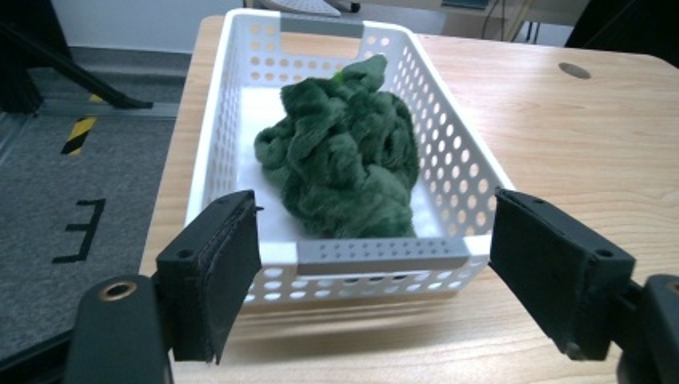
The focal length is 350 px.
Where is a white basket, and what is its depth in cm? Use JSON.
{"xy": [317, 269], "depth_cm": 15.2}
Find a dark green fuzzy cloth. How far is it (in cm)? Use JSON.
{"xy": [335, 154], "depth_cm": 19.2}
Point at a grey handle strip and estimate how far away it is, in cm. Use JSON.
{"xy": [295, 23], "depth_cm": 32.1}
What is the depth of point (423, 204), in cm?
28.0
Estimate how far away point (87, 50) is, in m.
1.311
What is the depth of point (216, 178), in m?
0.203
